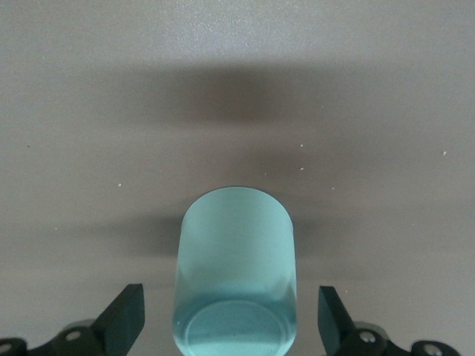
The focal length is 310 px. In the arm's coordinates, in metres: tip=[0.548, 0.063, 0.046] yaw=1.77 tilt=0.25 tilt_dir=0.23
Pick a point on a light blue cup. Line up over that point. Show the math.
Light blue cup: at (233, 323)
Going straight down, the gripper lands at: (234, 293)
Offset right in the image ≈ 0.001 m
Offset up in the image ≈ 0.012 m (as if seen from straight overhead; perspective puts the point's pixel below the landing spot)
Image right, in the arm's axes = (cos(yaw), sin(yaw)) = (cos(1.77), sin(1.77)) = (-0.198, 0.980)
Image up, in the arm's axes = (-sin(yaw), cos(yaw)) = (-0.980, -0.198)
Move = offset right * image right + offset up * image up = 0.001 * (-0.198, 0.980) + 0.012 * (-0.980, -0.198) = (-0.012, -0.001) m
Target = tip + move = (0.548, 0.063) + (-0.012, -0.001) = (0.536, 0.062) m
Distance to move = sqrt((-0.012)^2 + (-0.001)^2) = 0.012 m
Already lined up (within 0.02 m)? 0.012 < 0.02, so yes
